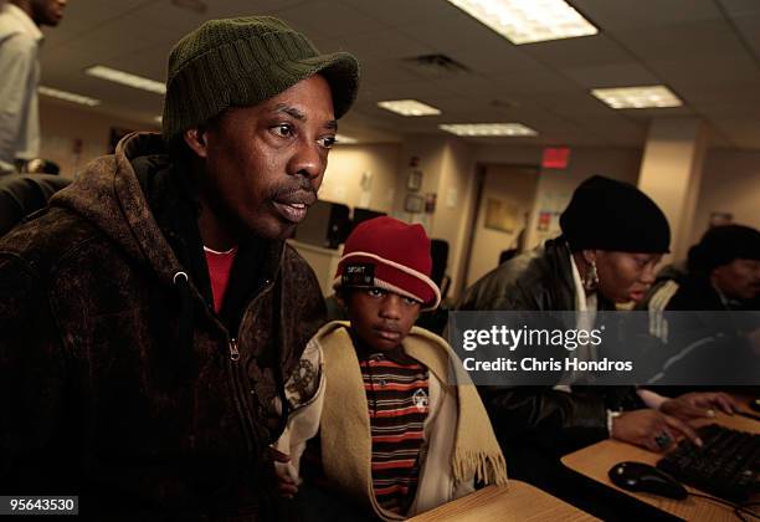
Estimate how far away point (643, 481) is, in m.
1.097
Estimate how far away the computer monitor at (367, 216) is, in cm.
471.1
